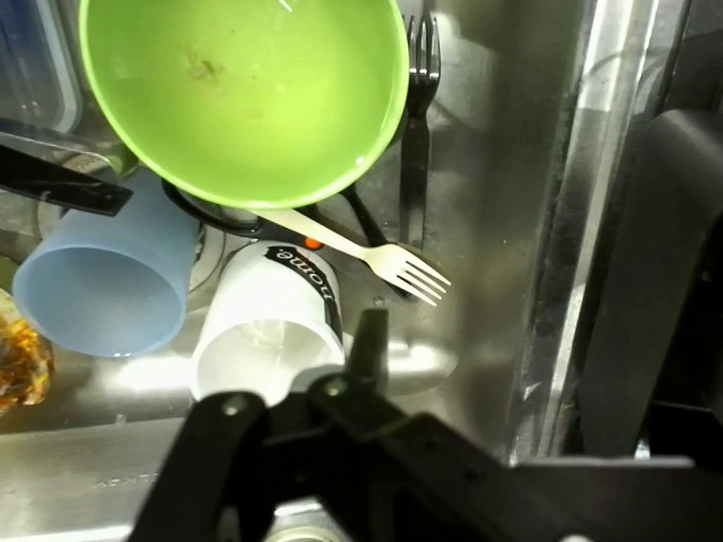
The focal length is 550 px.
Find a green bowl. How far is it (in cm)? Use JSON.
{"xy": [251, 87], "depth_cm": 30.9}
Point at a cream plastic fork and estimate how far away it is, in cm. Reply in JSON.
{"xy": [395, 264], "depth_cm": 41.1}
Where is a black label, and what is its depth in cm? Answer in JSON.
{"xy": [285, 254], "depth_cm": 37.2}
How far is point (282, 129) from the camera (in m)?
0.318
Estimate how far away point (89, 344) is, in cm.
34.5
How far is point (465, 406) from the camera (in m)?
0.396
